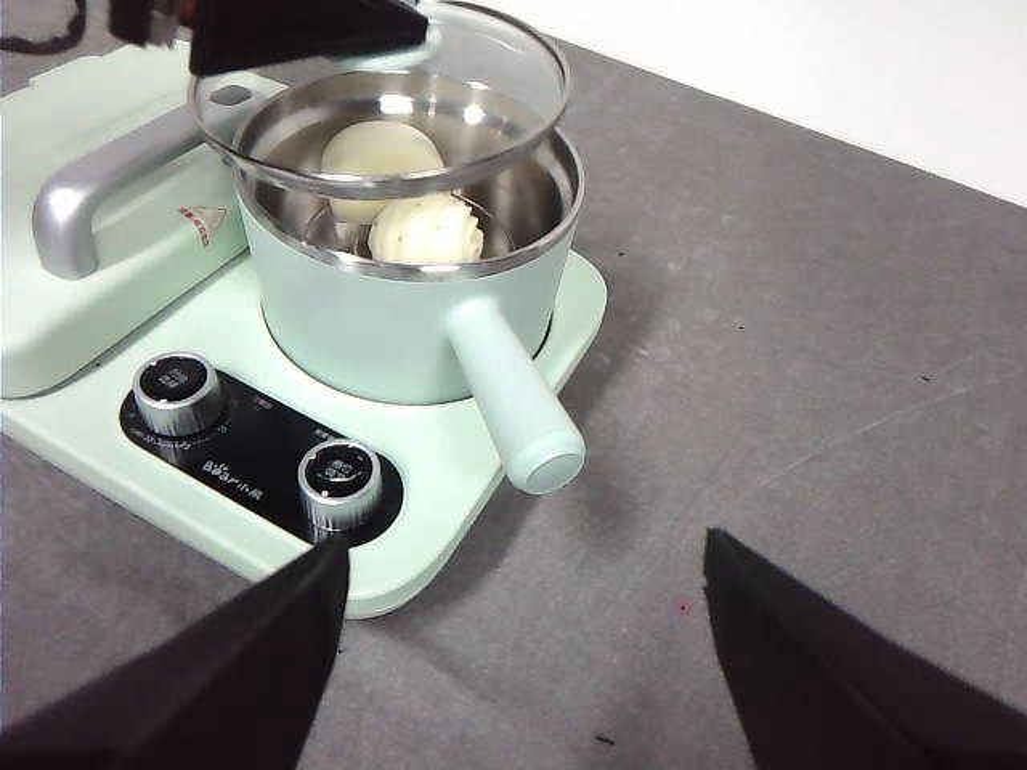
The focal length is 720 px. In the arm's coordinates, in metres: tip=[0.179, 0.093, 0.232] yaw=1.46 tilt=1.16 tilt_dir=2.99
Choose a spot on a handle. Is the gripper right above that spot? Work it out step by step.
Handle: pixel (511, 403)
Going straight down, the gripper lands: below the picture
Offset right in the picture ≈ 0.001 m
Offset up in the picture ≈ 0.120 m
Picture right, in the arm's axes = (cos(yaw), sin(yaw)) = (cos(1.46), sin(1.46)) = (0.111, 0.994)
Picture up, in the arm's axes = (-sin(yaw), cos(yaw)) = (-0.994, 0.111)
Move = offset right × picture right + offset up × picture up = 0.001 × (0.111, 0.994) + 0.120 × (-0.994, 0.111) = (-0.119, 0.014) m
New position = tip + move = (0.179, 0.093) + (-0.119, 0.014) = (0.060, 0.107) m
Distance to move = √((-0.119)² + 0.014²) = 0.120 m
Lined up (within 0.02 m)? 0.120 ≥ 0.02, so no
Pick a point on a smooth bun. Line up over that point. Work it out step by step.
Smooth bun: pixel (382, 153)
Going straight down, the gripper lands: below the picture
Offset right in the picture ≈ -0.066 m
Offset up in the picture ≈ 0.263 m
Picture right, in the arm's axes = (cos(yaw), sin(yaw)) = (cos(1.46), sin(1.46)) = (0.111, 0.994)
Picture up, in the arm's axes = (-sin(yaw), cos(yaw)) = (-0.994, 0.111)
Move = offset right × picture right + offset up × picture up = -0.066 × (0.111, 0.994) + 0.263 × (-0.994, 0.111) = (-0.269, -0.036) m
New position = tip + move = (0.179, 0.093) + (-0.269, -0.036) = (-0.090, 0.057) m
Distance to move = √((-0.269)² + (-0.036)²) = 0.271 m
Lined up before moving (within 0.02 m)? 0.271 ≥ 0.02, so no
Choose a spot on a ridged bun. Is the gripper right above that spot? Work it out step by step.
Ridged bun: pixel (426, 233)
Going straight down, the gripper lands: below the picture
Offset right in the picture ≈ -0.040 m
Offset up in the picture ≈ 0.216 m
Picture right, in the arm's axes = (cos(yaw), sin(yaw)) = (cos(1.46), sin(1.46)) = (0.111, 0.994)
Picture up, in the arm's axes = (-sin(yaw), cos(yaw)) = (-0.994, 0.111)
Move = offset right × picture right + offset up × picture up = -0.040 × (0.111, 0.994) + 0.216 × (-0.994, 0.111) = (-0.219, -0.016) m
New position = tip + move = (0.179, 0.093) + (-0.219, -0.016) = (-0.040, 0.077) m
Distance to move = √((-0.219)² + (-0.016)²) = 0.220 m
Lined up (within 0.02 m)? 0.220 ≥ 0.02, so no
